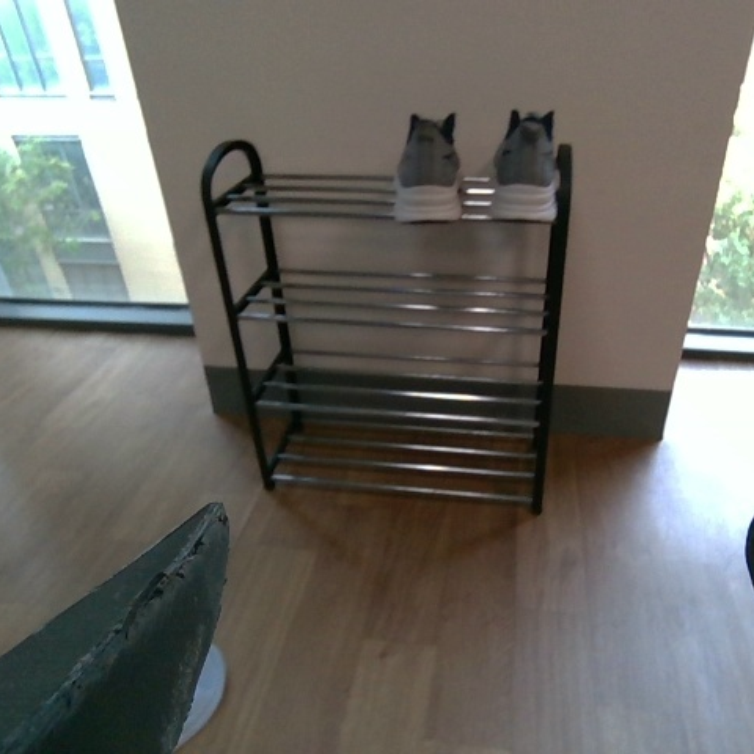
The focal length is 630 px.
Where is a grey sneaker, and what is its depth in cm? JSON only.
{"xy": [428, 197], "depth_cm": 77.2}
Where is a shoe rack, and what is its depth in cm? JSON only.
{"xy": [428, 420], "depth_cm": 123.3}
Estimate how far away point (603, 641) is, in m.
0.842
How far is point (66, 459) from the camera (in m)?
1.136
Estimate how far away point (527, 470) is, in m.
1.111
